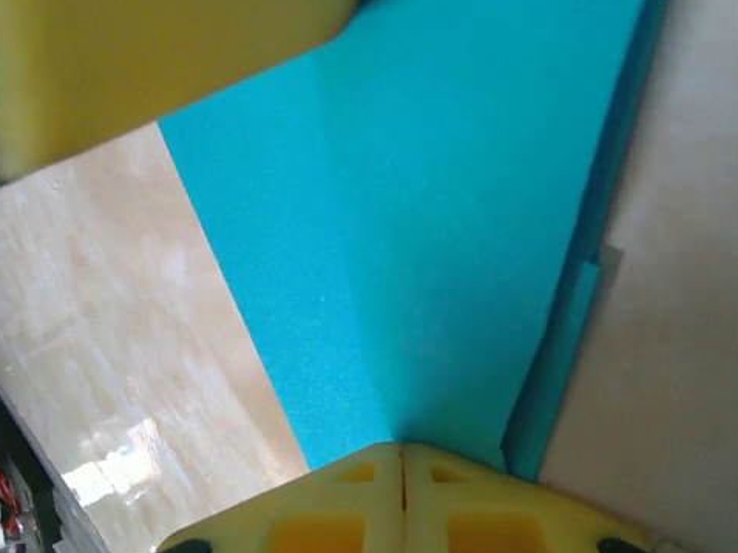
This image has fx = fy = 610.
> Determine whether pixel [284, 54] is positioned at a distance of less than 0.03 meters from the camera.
No.
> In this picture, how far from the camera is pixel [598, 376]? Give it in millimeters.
~66 millimeters.
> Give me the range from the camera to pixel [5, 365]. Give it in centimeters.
~33 centimeters.
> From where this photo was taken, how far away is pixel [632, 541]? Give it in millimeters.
~65 millimeters.
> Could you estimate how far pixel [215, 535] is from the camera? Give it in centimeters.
~7 centimeters.
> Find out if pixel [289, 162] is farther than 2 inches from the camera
Yes.
